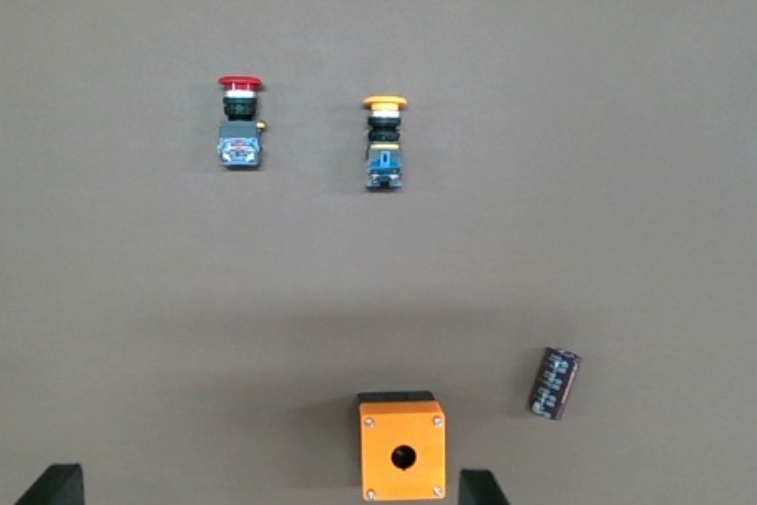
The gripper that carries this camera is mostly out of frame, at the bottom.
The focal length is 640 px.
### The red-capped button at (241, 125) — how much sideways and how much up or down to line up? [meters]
0.053 m to the left and 0.123 m up.

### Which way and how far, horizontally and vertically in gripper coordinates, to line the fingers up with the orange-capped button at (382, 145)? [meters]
You'd move 0.069 m to the right and 0.105 m up.

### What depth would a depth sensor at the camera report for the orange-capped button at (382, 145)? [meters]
Around 0.559 m.

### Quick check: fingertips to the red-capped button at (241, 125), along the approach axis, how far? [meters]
About 0.415 m along the axis.

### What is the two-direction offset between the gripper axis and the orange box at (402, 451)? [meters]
The in-plane displacement from the gripper axis to the orange box at (402, 451) amounts to 0.087 m to the right and 0.161 m down.

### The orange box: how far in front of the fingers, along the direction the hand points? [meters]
Estimated 0.384 m.

